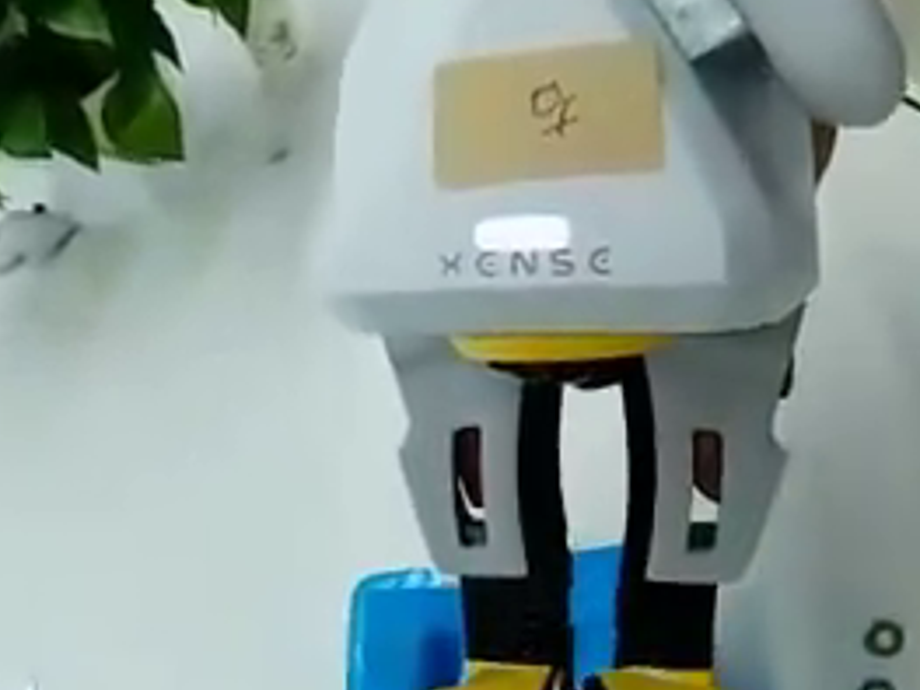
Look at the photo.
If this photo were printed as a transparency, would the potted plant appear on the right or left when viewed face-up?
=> left
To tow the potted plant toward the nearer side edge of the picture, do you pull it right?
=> no
